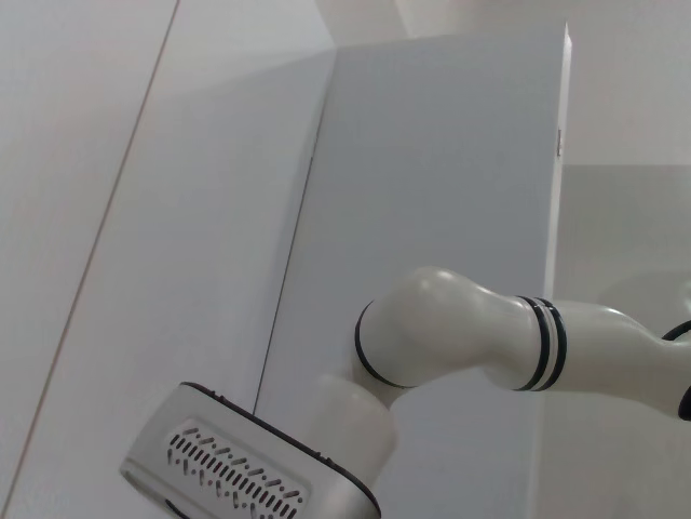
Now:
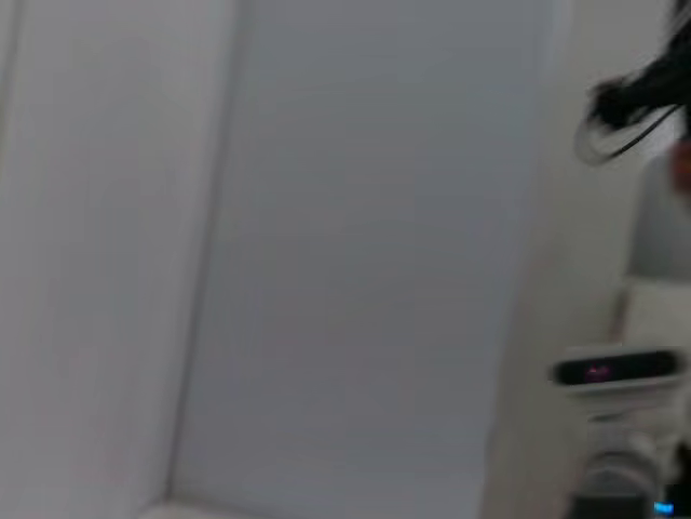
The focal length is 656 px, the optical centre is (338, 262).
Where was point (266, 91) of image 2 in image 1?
[301, 312]
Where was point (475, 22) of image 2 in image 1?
[471, 255]
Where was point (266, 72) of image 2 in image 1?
[302, 298]
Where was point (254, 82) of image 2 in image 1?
[292, 305]
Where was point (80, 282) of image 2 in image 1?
[114, 451]
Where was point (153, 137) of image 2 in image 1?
[196, 338]
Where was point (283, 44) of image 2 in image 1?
[317, 276]
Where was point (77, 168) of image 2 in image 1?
[126, 352]
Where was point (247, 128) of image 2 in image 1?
[284, 342]
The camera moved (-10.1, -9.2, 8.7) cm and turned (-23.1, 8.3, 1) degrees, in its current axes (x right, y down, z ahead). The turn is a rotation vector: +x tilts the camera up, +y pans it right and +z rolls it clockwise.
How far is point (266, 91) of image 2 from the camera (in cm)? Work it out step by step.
In image 1: (301, 312)
Lens distortion: small
Without the rotation = (301, 312) rotated by (23.1, -8.3, -1) degrees = (197, 39)
Parallax in x = 197 - 266 = -69 px
Pixels from centre = 197 - 338 = -141 px
Depth = (focal length * move right - pixels from centre * move ahead) / parallax = (656 * (-10.1) - (-141) * 8.7) / (-69) = (-6625.6 - (-1226.7)) / (-69) = -5398.9 / (-69) = 78.2 cm
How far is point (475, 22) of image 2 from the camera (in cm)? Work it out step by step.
In image 1: (471, 255)
Lens distortion: small
Without the rotation = (471, 255) rotated by (23.1, -8.3, -1) degrees = (378, -25)
Parallax in x = 378 - 475 = -97 px
Pixels from centre = 378 - 338 = 40 px
Depth = (focal length * move right - pixels from centre * move ahead) / parallax = (656 * (-10.1) - 40 * 8.7) / (-97) = (-6625.6 - 348) / (-97) = -6973.6 / (-97) = 71.9 cm
